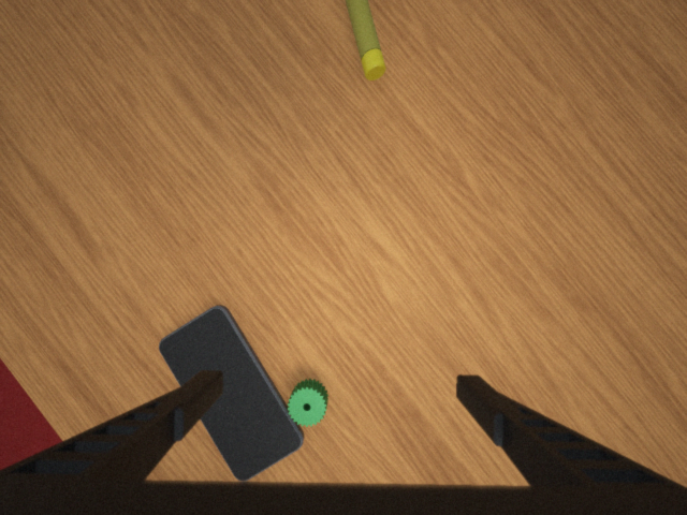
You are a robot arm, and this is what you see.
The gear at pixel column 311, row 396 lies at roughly 0.215 metres from the camera.
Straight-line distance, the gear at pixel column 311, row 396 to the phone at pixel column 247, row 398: 0.059 metres.
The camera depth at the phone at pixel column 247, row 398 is 0.226 metres.
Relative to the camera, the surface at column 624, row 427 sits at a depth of 0.224 metres.
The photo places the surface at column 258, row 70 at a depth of 0.237 metres.
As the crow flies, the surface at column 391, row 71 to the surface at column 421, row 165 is 0.090 metres.
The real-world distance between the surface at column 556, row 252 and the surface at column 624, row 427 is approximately 0.162 metres.
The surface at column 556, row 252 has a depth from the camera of 0.227 metres.
